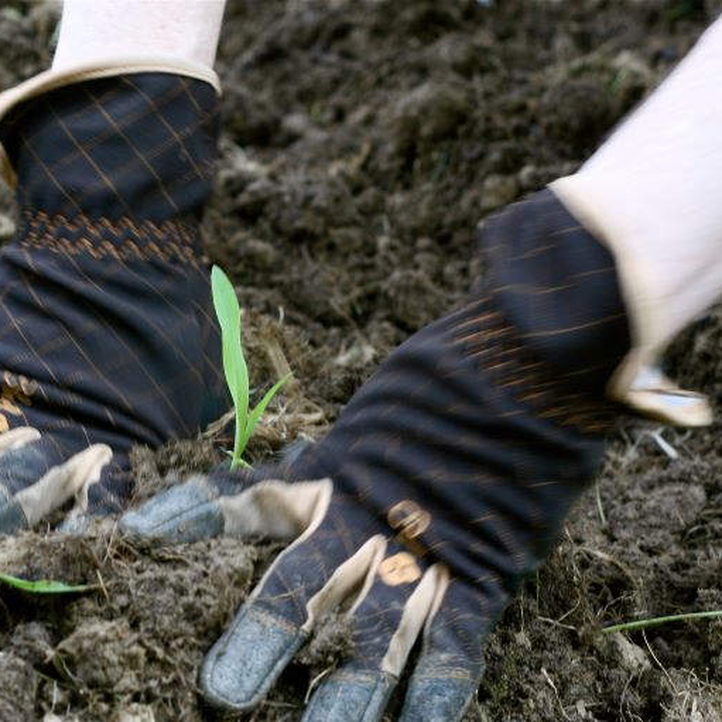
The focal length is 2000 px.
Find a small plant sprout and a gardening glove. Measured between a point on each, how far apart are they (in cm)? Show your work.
Small plant sprout: at (238, 366), depth ≈ 84.3 cm
Gardening glove: at (425, 492), depth ≈ 78.9 cm
Difference across the image ≈ 9.1 cm
Depth difference = 84.3 - 78.9 = 5.4 cm
Distance = sqrt(difference across the image^2 + depth difference^2) = sqrt(9.1^2 + 5.4^2) = 10.6 cm
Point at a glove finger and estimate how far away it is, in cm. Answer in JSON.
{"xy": [373, 657], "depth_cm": 77.5}
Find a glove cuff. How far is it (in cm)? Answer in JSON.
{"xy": [643, 327], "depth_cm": 73.7}
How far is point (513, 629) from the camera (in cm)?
83.5
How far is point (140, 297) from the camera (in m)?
0.872
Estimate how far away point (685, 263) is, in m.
0.737
